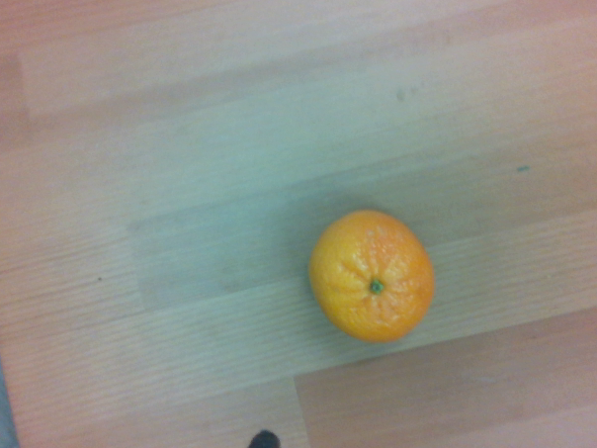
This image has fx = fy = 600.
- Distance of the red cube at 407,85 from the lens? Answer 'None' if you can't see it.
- None
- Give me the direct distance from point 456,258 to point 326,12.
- 0.116 metres
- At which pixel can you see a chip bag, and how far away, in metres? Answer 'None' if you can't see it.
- None
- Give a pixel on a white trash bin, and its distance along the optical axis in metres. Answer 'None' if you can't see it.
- None
